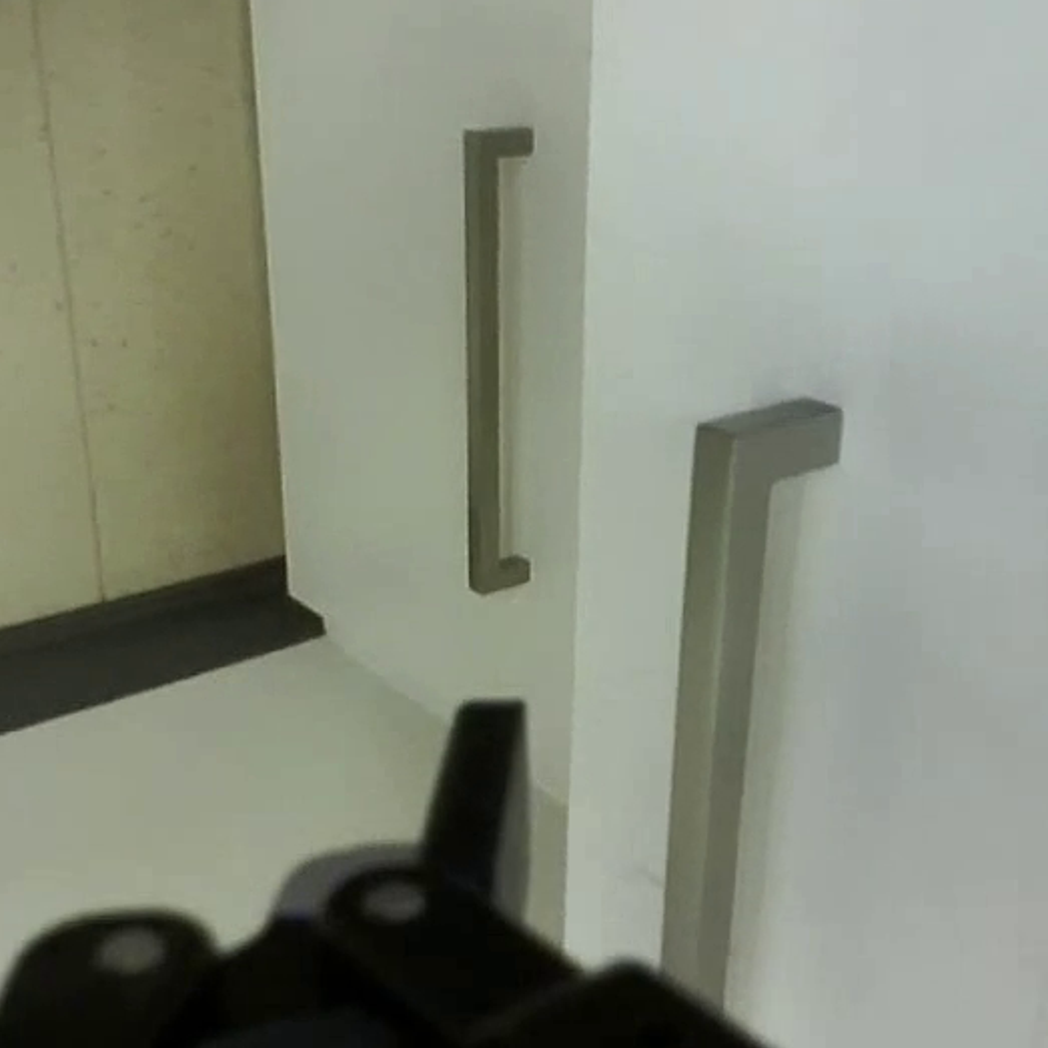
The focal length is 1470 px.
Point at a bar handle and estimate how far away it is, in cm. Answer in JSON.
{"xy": [503, 143], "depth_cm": 73.0}
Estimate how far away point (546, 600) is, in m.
0.804
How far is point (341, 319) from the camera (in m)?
0.902
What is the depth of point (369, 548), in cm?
94.0
